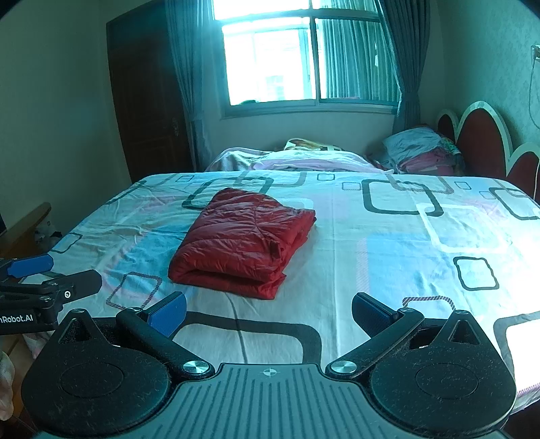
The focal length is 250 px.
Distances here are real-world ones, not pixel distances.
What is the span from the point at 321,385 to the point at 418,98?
2.37 metres

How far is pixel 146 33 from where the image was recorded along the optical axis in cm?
161.1

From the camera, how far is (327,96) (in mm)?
1940

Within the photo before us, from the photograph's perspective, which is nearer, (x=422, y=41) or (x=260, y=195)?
(x=260, y=195)

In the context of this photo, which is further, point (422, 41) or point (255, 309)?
point (422, 41)

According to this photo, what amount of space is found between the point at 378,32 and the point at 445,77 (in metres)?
0.70

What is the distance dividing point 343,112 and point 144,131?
189.1 centimetres

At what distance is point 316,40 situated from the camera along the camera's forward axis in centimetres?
167.6

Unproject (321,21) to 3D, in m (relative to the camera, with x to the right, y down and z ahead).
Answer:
(0.428, -1.820, 1.574)

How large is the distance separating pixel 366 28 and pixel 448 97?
0.92 metres

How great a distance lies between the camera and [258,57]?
185.7cm

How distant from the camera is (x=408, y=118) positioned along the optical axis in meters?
1.78

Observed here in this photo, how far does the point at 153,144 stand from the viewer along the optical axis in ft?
7.28

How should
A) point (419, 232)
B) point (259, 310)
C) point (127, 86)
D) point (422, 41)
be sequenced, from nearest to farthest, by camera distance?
point (259, 310), point (419, 232), point (422, 41), point (127, 86)

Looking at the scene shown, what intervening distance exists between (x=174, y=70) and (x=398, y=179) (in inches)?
84.58

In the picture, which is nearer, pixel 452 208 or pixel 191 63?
pixel 452 208

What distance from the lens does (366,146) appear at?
6.613 feet

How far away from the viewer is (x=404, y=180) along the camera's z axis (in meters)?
0.57

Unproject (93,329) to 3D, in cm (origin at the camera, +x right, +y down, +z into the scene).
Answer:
(-5.7, 3.1, 6.2)

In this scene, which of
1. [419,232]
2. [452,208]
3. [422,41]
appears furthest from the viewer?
[422,41]

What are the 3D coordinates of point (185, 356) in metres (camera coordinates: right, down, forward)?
(-0.024, 0.034, 0.061)

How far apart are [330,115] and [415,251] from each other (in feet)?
6.41

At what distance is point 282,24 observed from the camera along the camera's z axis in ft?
5.41
